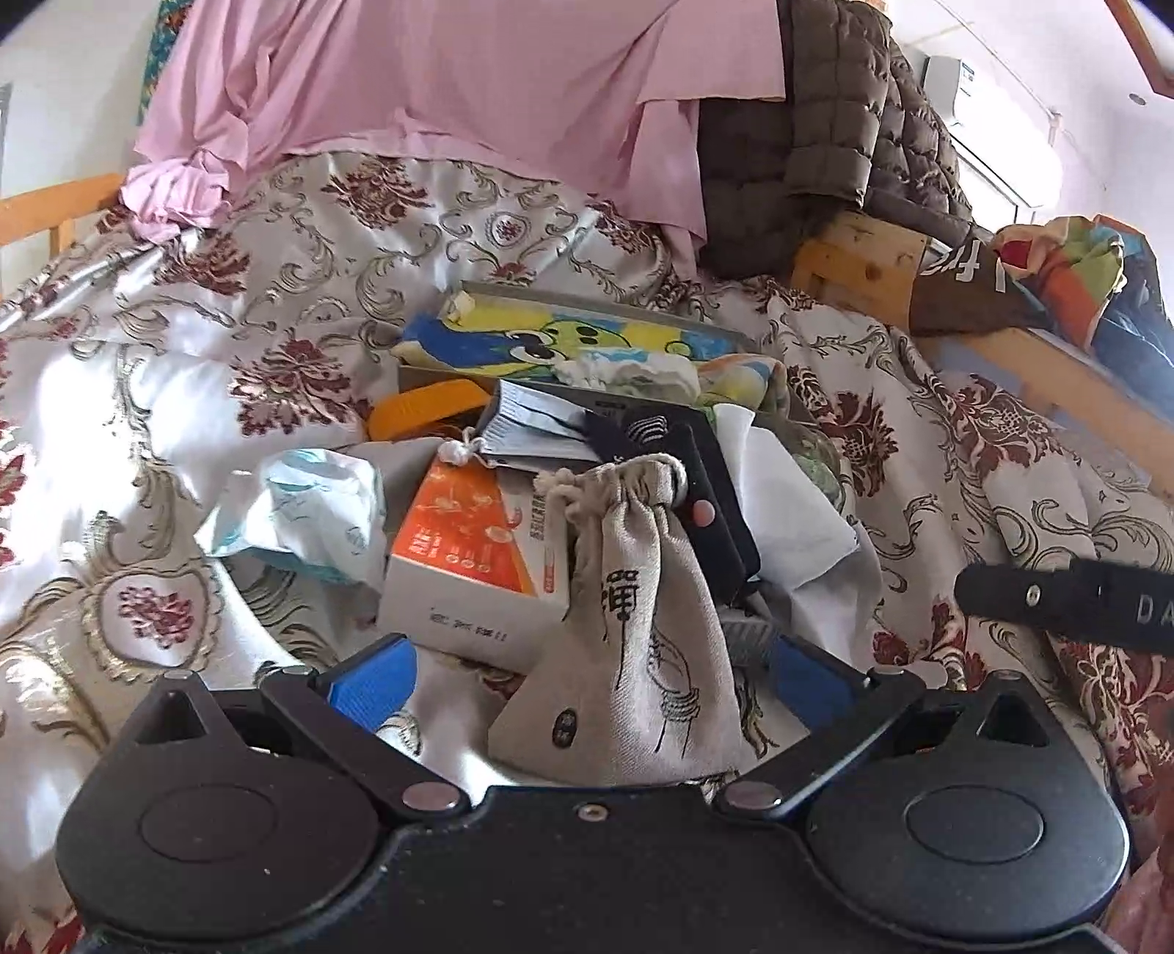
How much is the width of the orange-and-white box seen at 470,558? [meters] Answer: ~0.076 m
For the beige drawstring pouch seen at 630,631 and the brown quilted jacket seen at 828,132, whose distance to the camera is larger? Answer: the brown quilted jacket
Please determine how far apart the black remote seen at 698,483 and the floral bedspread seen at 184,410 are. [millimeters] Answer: ~302 mm
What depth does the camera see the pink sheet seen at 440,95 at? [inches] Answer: ~31.7 in
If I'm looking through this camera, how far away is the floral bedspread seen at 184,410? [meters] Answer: ~0.263 m
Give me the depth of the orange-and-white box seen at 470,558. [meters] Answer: ~0.222 m
